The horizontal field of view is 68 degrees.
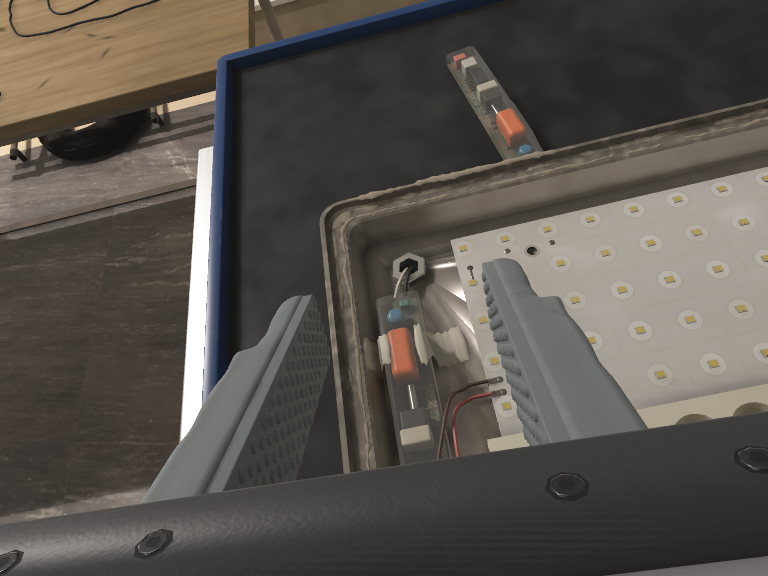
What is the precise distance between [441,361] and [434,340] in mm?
11

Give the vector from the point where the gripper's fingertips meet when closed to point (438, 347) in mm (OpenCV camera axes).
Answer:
(19, 20, 77)

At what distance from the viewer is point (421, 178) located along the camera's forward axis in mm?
346

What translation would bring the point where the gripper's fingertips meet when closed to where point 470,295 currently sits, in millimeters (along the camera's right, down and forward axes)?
(35, -4, 90)

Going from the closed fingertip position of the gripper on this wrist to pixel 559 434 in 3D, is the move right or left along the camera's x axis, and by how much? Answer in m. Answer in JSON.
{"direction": "right", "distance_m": 0.022}

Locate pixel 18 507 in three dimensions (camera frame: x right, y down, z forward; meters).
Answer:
(-0.858, 0.515, 1.338)

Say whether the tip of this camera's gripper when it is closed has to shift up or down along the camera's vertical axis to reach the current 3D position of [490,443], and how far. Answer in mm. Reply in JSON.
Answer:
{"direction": "down", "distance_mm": 53}

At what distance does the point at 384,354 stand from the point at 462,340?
38 millimetres

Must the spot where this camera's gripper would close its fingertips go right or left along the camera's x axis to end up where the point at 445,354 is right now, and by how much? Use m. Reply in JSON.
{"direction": "right", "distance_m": 0.022}

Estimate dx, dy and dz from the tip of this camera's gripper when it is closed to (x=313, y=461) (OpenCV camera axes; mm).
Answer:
(-39, 73, 79)

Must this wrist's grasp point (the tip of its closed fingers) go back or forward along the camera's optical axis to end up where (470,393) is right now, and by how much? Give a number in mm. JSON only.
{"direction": "forward", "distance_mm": 65}

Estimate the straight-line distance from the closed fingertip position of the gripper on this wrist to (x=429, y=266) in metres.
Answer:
0.11

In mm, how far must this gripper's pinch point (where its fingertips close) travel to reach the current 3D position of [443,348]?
82

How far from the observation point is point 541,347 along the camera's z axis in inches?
4.62

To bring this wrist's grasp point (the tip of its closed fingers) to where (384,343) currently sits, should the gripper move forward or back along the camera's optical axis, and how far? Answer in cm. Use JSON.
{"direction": "forward", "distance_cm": 7.0}

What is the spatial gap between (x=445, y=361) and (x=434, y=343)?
0.39 inches

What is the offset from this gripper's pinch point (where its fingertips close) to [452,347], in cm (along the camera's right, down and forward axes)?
(2.5, 2.0, 7.6)

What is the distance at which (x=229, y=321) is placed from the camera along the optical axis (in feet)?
1.04

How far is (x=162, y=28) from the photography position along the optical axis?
91.4 centimetres

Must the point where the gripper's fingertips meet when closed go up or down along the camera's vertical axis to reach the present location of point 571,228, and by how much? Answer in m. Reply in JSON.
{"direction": "up", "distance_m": 0.037}
